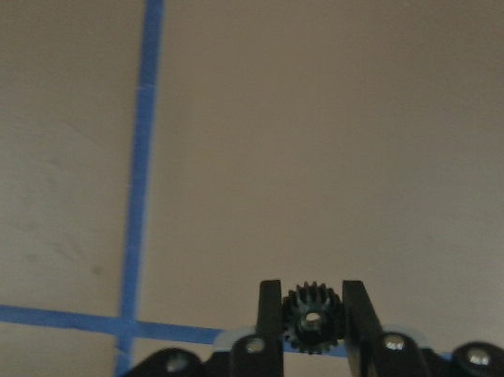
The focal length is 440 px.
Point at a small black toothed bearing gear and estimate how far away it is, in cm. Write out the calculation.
Position in the image: (311, 308)
Edges: (310, 285), (316, 353)
Size in pixels = sqrt((316 - 310)**2 + (353 - 285)**2) = 68 px
True size ~ 2.0 cm
Depth = focal length * true size / size in pixels = 440 * 2.0 / 68 = 12.9 cm
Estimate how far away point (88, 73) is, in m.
0.237
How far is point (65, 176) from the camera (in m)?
0.242
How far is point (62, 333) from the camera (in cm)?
25.2
